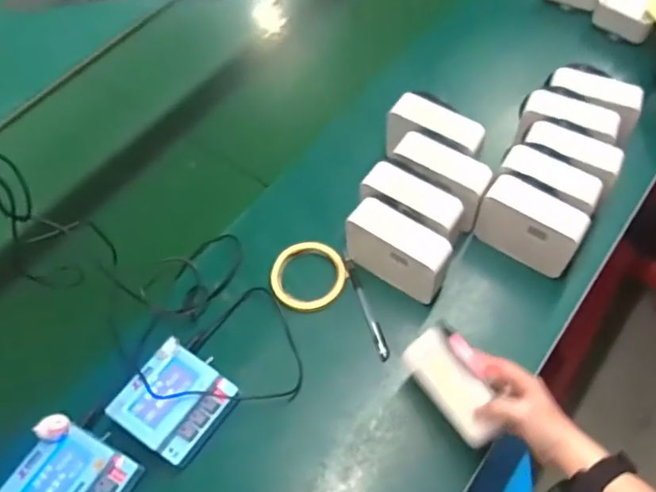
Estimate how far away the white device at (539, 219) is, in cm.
68.1
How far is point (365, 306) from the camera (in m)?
0.674
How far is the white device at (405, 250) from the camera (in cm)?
66.3
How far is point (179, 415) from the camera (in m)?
0.582
